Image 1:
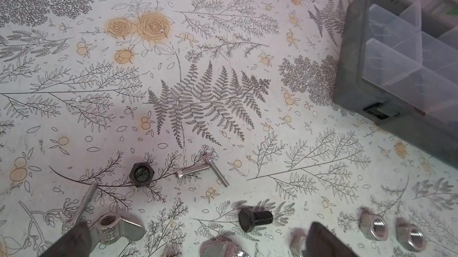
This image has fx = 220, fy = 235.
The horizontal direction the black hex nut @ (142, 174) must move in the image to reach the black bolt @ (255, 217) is right.
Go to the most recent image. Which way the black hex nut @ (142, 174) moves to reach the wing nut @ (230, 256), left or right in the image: right.
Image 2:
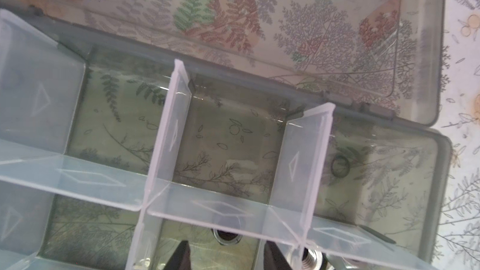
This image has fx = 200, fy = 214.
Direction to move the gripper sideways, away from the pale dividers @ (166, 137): right.
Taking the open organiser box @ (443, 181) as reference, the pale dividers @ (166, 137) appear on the left side in the photo.
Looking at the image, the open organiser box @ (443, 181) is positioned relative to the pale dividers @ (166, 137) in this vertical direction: down.
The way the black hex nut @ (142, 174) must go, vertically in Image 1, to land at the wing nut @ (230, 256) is down.
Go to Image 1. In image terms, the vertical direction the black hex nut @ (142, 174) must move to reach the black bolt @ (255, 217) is down.
